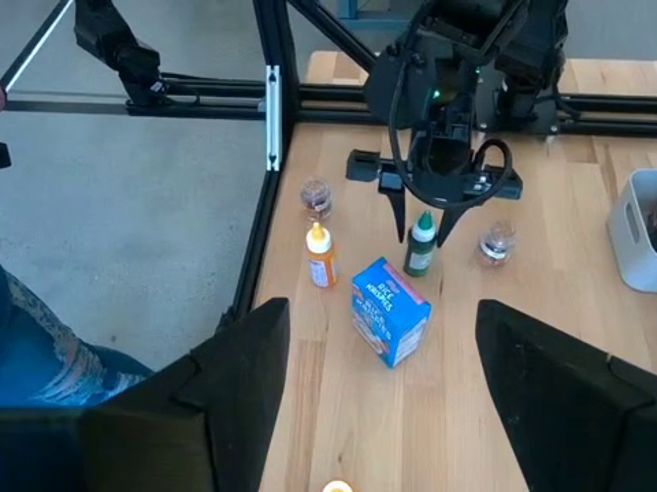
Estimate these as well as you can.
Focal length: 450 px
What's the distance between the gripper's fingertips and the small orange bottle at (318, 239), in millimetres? 391 millimetres.
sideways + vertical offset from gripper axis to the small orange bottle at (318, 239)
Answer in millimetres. Left by 42 millimetres, then down by 116 millimetres.
